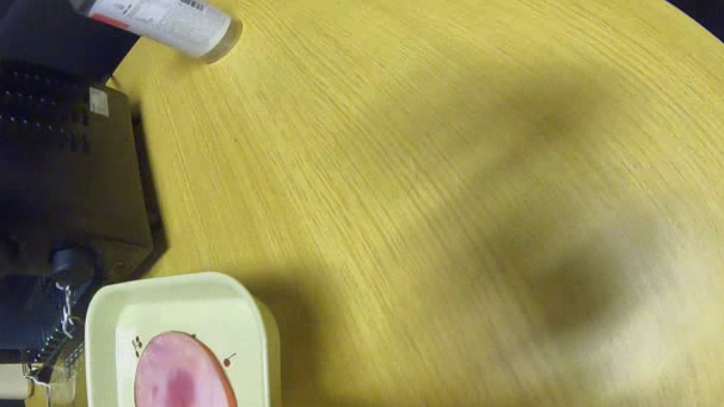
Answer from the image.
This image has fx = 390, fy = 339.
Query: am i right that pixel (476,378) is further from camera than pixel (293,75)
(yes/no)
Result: no
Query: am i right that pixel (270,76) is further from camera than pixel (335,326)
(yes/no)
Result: yes
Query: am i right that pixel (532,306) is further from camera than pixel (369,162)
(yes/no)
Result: no
